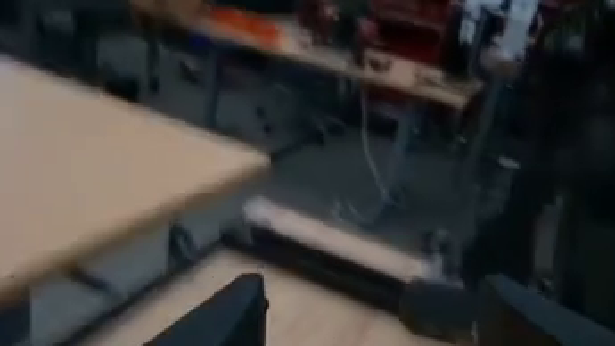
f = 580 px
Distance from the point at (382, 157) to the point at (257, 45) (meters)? 1.23 m
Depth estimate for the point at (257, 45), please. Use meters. 2.97 m
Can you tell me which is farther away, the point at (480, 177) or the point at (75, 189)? the point at (480, 177)
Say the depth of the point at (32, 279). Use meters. 0.65 m
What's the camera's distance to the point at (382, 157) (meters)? 3.78 m
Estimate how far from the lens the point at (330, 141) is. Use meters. 4.00 m
